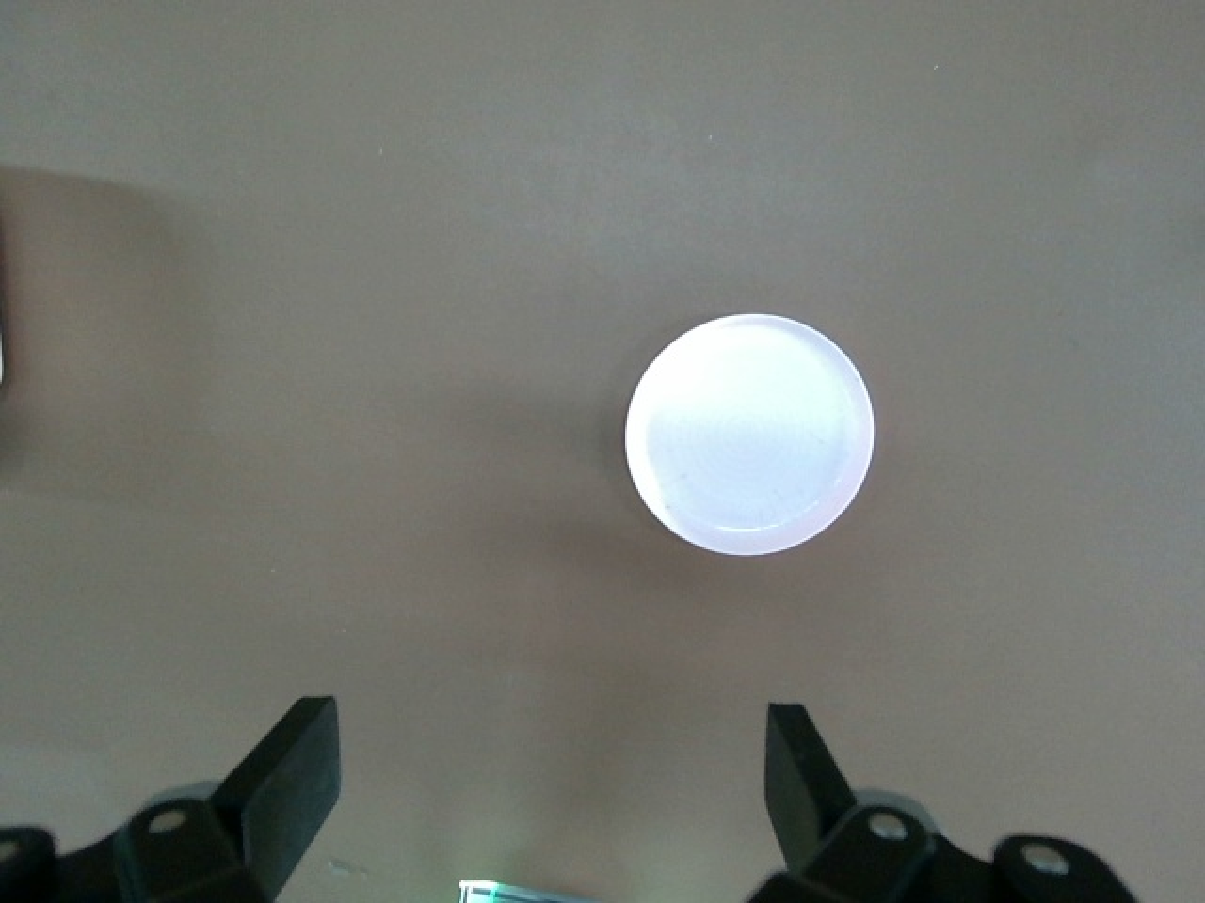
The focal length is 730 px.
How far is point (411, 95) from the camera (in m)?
0.527
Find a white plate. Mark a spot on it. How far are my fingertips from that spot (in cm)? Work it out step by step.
Where the fingertips would meet: at (559, 719), depth ≈ 16.4 cm
White plate: at (750, 418), depth ≈ 56.2 cm
Forward = object depth − fingertip depth = 56.2 − 16.4 = 39.8 cm
Right of the fingertips ≈ 12.1 cm
Down from the fingertips ≈ -8.8 cm
Distance = √(forward² + right² + down²) = √(39.8² + 12.1² + (-8.8)²) = 42.5 cm
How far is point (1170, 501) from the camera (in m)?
0.558
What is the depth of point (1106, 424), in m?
0.548
